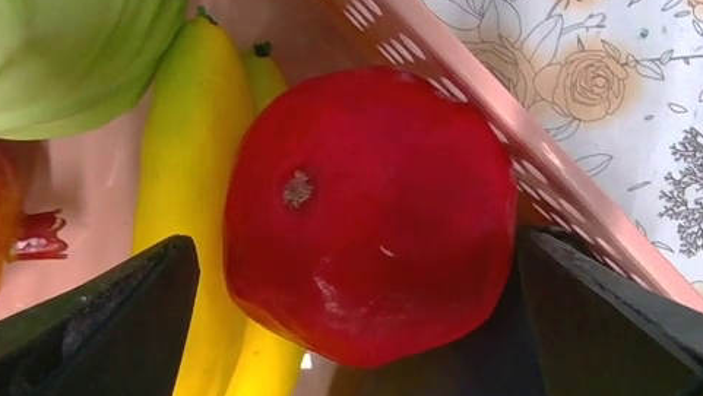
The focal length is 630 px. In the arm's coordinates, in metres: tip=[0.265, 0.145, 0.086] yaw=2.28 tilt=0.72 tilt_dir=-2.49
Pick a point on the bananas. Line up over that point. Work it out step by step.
Bananas: at (187, 152)
Where the gripper would land: (357, 251)
Gap right in the picture ~ -0.043 m
Gap up in the picture ~ 0.022 m
Picture right, in the arm's axes = (cos(yaw), sin(yaw)) = (cos(2.28), sin(2.28)) = (-0.651, 0.759)
Picture up, in the arm's axes = (-sin(yaw), cos(yaw)) = (-0.759, -0.651)
Move = gap right * picture right + gap up * picture up = -0.043 * (-0.651, 0.759) + 0.022 * (-0.759, -0.651) = (0.011, -0.047) m
Target = tip + move = (0.265, 0.145) + (0.011, -0.047) = (0.276, 0.098) m
Length of the move = sqrt(0.011**2 + (-0.047)**2) = 0.048 m
Lined up before moving (within 0.02 m)? 0.048 >= 0.02, so no
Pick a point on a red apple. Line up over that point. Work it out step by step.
Red apple: at (367, 203)
Where the gripper would land: (357, 251)
Gap right in the picture ~ 0.002 m
Gap up in the picture ~ 0.016 m
Picture right, in the arm's axes = (cos(yaw), sin(yaw)) = (cos(2.28), sin(2.28)) = (-0.651, 0.759)
Picture up, in the arm's axes = (-sin(yaw), cos(yaw)) = (-0.759, -0.651)
Move = gap right * picture right + gap up * picture up = 0.002 * (-0.651, 0.759) + 0.016 * (-0.759, -0.651) = (-0.013, -0.009) m
Target = tip + move = (0.265, 0.145) + (-0.013, -0.009) = (0.252, 0.136) m
Length of the move = sqrt((-0.013)**2 + (-0.009)**2) = 0.016 m
Lined up before moving (within 0.02 m)? 0.016 < 0.02, so yes
